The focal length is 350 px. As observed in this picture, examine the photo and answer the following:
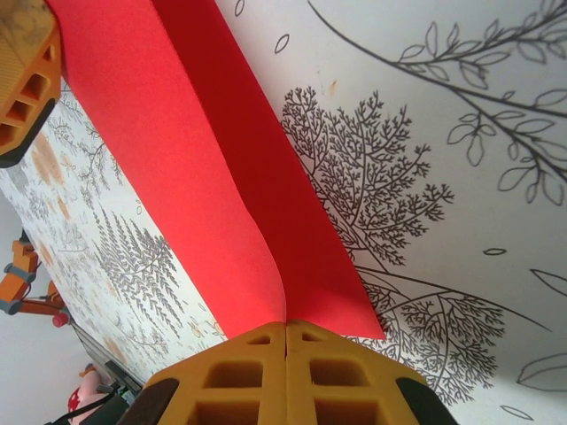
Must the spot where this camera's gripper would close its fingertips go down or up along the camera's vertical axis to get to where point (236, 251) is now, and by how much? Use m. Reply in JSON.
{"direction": "up", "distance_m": 0.021}

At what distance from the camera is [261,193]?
0.317 feet

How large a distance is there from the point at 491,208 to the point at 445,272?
1.9cm

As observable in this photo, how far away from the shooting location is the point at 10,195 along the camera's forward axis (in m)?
0.493

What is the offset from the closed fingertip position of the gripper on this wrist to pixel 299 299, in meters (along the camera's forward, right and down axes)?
(0.007, 0.004, -0.009)

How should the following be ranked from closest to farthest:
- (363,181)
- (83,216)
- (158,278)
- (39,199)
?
(363,181) → (158,278) → (83,216) → (39,199)

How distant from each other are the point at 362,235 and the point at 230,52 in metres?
0.058

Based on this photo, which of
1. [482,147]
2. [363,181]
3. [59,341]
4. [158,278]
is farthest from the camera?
[59,341]

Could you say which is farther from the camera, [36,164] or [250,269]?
[36,164]

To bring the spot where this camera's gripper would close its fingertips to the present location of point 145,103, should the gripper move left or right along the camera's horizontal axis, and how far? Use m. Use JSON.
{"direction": "left", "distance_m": 0.046}

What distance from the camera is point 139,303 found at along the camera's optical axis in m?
0.260

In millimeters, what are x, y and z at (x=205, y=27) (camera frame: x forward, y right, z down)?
(90, -20, -48)

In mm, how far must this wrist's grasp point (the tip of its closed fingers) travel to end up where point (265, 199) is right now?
38

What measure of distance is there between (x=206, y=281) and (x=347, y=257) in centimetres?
7.4

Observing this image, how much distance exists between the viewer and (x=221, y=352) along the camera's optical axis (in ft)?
0.242

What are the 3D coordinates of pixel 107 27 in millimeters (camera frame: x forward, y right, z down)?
(108, -55, -58)

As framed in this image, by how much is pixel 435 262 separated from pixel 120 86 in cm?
11.4

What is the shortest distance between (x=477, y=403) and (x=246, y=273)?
7.4cm

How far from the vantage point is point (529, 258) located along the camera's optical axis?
6.4cm

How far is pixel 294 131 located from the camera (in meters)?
0.090

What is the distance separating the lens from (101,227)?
246 millimetres

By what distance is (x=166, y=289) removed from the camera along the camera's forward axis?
0.206 meters

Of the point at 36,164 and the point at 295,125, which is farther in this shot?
the point at 36,164

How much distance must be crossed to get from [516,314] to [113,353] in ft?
1.618

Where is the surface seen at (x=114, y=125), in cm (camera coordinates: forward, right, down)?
(14.0, -6.9, -3.5)

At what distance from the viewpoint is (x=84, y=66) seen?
0.438 ft

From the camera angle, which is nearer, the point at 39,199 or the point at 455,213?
the point at 455,213
